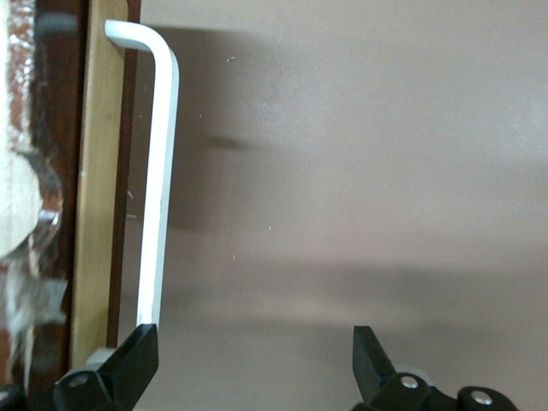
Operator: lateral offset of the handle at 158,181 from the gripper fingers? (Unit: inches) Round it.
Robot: left by 2
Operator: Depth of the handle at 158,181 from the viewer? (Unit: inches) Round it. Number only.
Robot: 6
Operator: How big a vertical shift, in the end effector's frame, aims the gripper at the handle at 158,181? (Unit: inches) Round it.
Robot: up by 3
